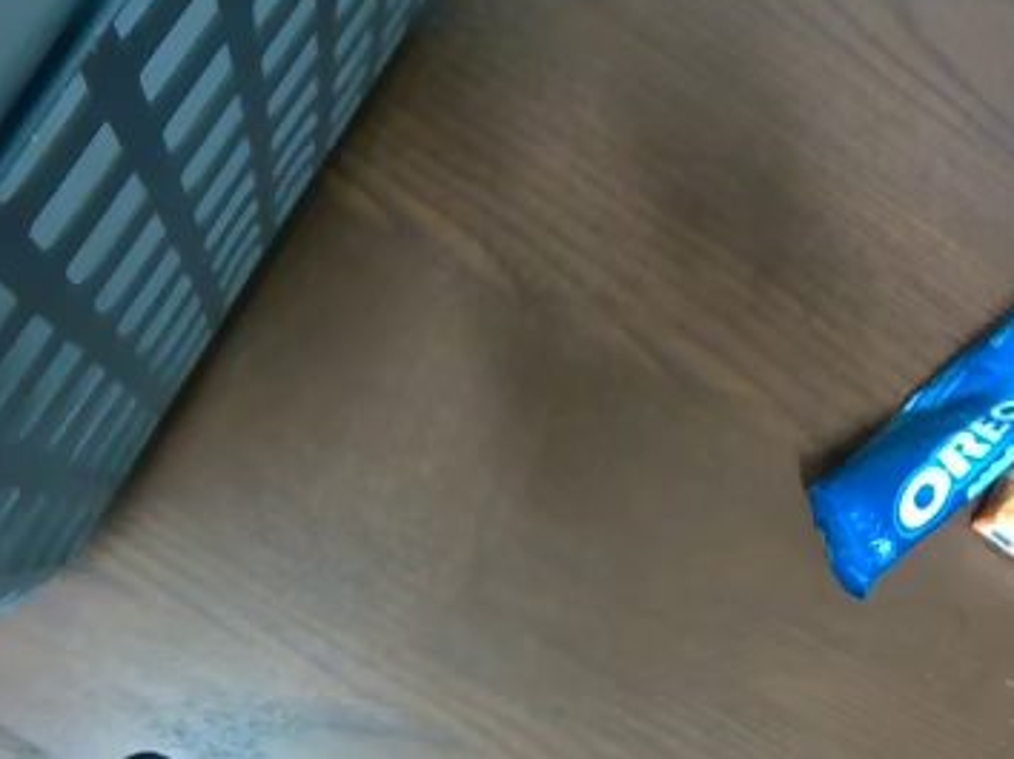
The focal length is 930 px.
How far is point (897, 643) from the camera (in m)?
0.43
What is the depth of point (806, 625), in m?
0.42
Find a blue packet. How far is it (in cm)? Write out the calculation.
Position in the image: (969, 422)
Edge pixels: (929, 384), (1005, 471)
Size in pixels = √((1005 − 929)² + (471 − 384)²) = 116 px
Physical size ≈ 5.4 cm
Depth = focal length × physical size ÷ size in pixels = 930 × 5.4 ÷ 116 = 43.3 cm
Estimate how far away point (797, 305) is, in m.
0.44
